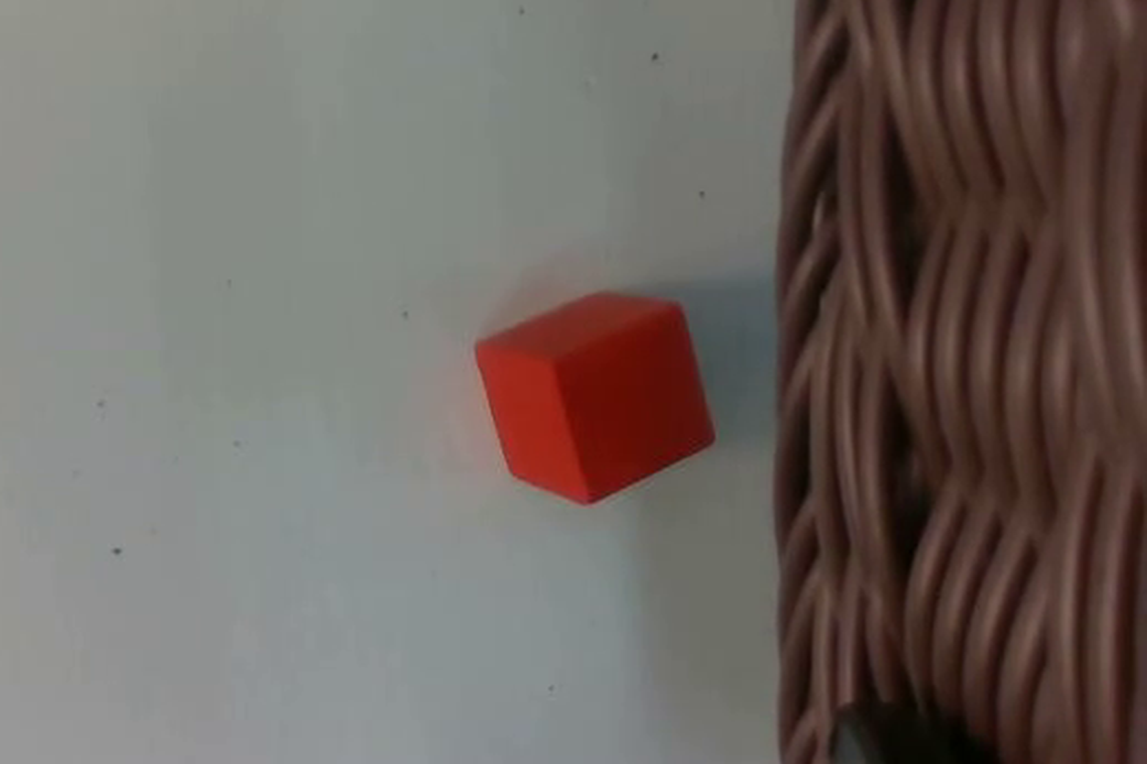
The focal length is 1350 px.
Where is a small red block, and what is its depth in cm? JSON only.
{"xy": [591, 382], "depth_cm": 23.6}
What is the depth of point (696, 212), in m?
0.275
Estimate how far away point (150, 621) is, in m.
0.237
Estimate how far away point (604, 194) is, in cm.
26.5
